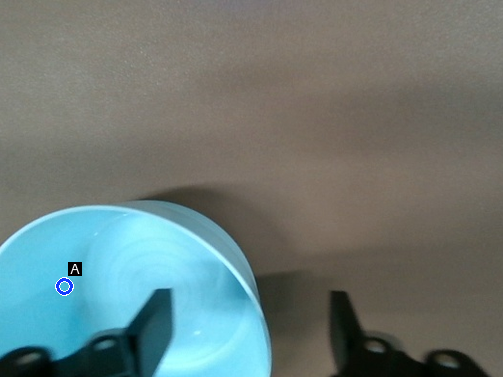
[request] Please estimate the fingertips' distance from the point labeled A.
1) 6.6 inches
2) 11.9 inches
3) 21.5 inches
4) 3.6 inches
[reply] 4
